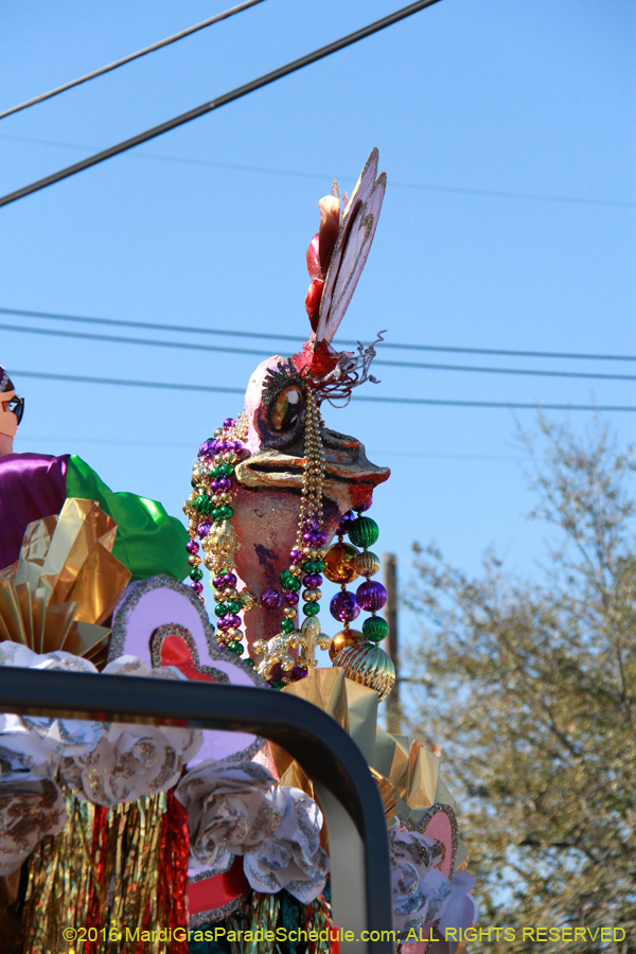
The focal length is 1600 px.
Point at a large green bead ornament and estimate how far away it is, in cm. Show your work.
Location: (368, 667)
Endpoints: (341, 650), (393, 684)
Span in the image = √((393 - 341)² + (684 - 650)²) = 62 px
True span ≈ 12.5 cm
Depth = focal length × true span / span in the image = 1600 × 12.5 / 62 = 322.6 cm
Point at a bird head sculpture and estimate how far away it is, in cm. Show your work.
Location: (290, 442)
Endpoints: (231, 646), (375, 149)
Span in the image = √((375 - 231)² + (646 - 149)²) = 517 px
True span ≈ 105.3 cm
Depth = focal length × true span / span in the image = 1600 × 105.3 / 517 = 325.9 cm
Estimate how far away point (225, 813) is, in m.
2.369
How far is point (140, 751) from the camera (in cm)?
223.7
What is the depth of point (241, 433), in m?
3.296
